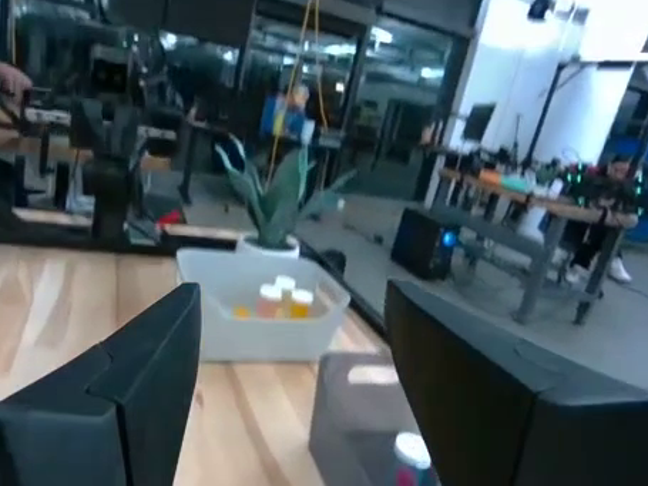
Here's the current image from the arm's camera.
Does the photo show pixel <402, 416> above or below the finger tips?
below
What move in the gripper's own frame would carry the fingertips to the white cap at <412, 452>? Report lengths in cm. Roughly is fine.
10 to the right / 21 down / 15 forward
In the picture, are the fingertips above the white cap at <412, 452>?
yes
